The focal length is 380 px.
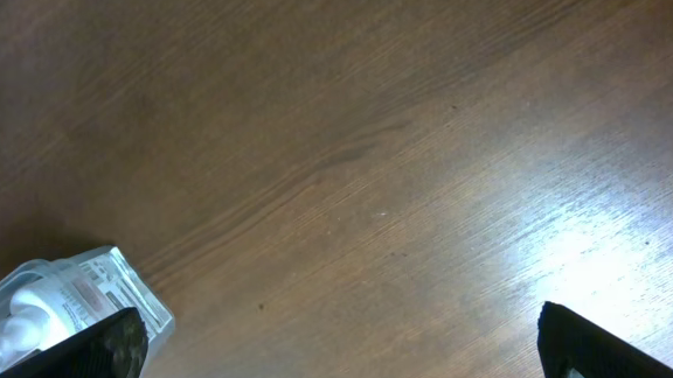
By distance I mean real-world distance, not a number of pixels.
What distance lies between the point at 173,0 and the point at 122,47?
67 mm

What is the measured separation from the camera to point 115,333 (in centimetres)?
7.8

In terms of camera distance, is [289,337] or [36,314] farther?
[289,337]

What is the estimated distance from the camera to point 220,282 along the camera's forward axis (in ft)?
1.250

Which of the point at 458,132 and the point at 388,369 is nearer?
the point at 458,132

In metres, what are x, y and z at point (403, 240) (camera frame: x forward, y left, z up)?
(0.370, -0.065, -0.051)

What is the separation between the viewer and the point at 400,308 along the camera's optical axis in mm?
380

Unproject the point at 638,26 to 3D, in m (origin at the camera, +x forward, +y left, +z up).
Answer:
(0.339, -0.267, 0.144)

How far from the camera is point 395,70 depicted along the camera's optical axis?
0.350 m

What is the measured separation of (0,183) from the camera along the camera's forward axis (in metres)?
0.374

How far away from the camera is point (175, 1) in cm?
34.7

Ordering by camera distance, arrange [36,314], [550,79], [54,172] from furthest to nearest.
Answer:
[54,172] > [550,79] > [36,314]

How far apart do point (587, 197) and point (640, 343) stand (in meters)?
0.159

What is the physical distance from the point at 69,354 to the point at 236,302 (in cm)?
32.8

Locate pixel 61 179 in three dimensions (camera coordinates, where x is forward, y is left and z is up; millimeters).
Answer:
(372, 277, 10)

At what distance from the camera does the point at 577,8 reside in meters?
0.339

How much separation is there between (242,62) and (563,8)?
0.293 m

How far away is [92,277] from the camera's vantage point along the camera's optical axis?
0.318 m

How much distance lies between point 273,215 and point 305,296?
0.292 ft

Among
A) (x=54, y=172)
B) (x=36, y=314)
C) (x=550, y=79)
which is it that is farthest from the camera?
(x=54, y=172)

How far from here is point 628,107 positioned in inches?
13.71

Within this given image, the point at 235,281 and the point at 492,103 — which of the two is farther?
the point at 235,281

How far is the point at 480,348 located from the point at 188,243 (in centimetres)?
31.3
